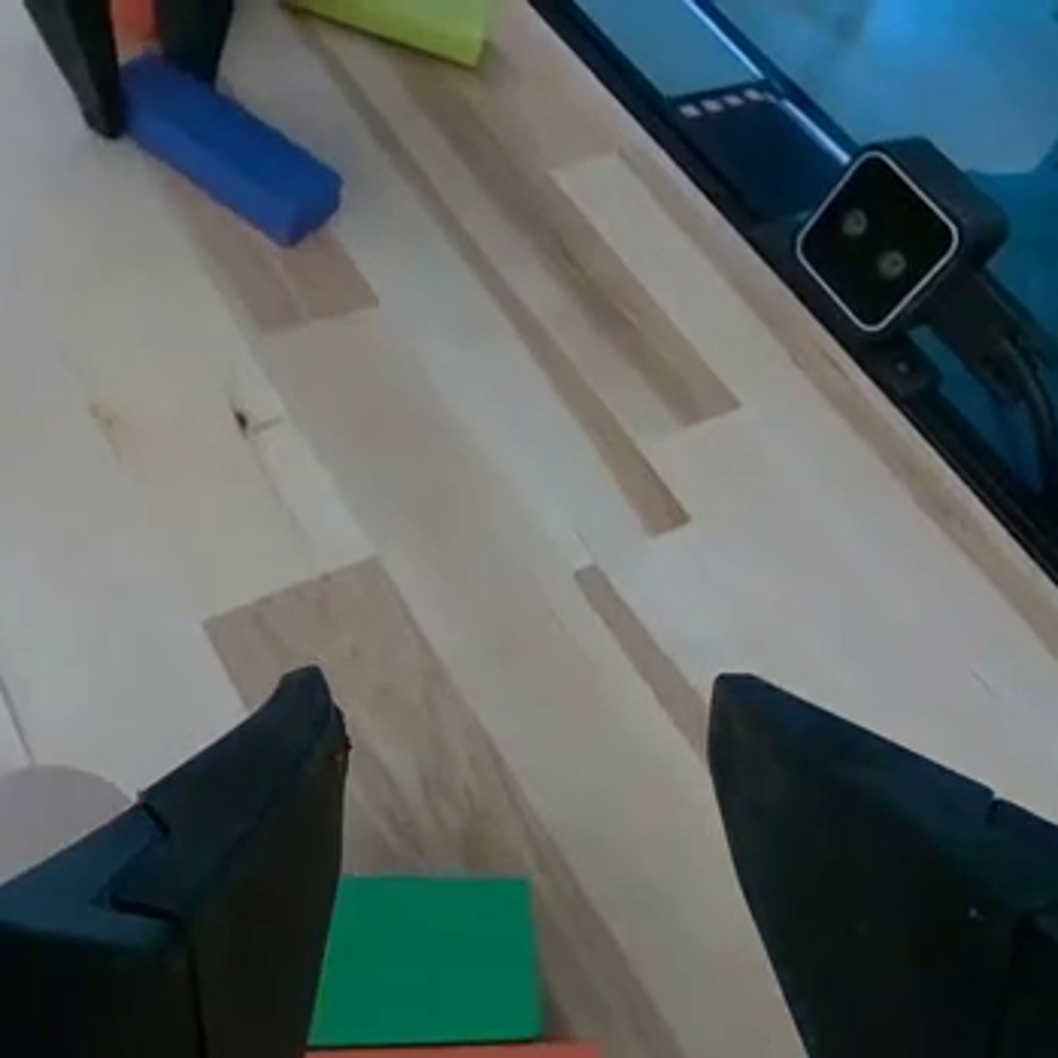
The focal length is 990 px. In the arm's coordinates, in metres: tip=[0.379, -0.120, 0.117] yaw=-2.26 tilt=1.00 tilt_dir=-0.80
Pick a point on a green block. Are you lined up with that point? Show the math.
Green block: pixel (431, 983)
Spot straight below the gripper: (406, 951)
Gap right in the picture ~ 0.005 m
Gap up in the picture ~ -0.005 m
Picture right, in the arm's axes = (cos(yaw), sin(yaw)) = (cos(-2.26), sin(-2.26)) = (-0.636, -0.772)
Picture up, in the arm's axes = (-sin(yaw), cos(yaw)) = (0.772, -0.636)
Move = gap right * picture right + gap up * picture up = 0.005 * (-0.636, -0.772) + (-0.005) * (0.772, -0.636) = (-0.007, -0.001) m
New position = tip + move = (0.379, -0.120) + (-0.007, -0.001) = (0.372, -0.121) m
Length of the move = sqrt((-0.007)**2 + (-0.001)**2) = 0.007 m
Lined up (within 0.02 m)? 0.007 < 0.02, so yes
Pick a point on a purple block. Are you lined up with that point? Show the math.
Purple block: pixel (262, 177)
Spot straight below the gripper: (406, 951)
Gap right in the picture ~ -0.050 m
Gap up in the picture ~ 0.210 m
Picture right, in the arm's axes = (cos(yaw), sin(yaw)) = (cos(-2.26), sin(-2.26)) = (-0.636, -0.772)
Picture up, in the arm's axes = (-sin(yaw), cos(yaw)) = (0.772, -0.636)
Move = gap right * picture right + gap up * picture up = -0.050 * (-0.636, -0.772) + 0.210 * (0.772, -0.636) = (0.194, -0.095) m
New position = tip + move = (0.379, -0.120) + (0.194, -0.095) = (0.573, -0.215) m
Length of the move = sqrt(0.194**2 + (-0.095)**2) = 0.216 m
Lined up (within 0.02 m)? 0.216 >= 0.02, so no
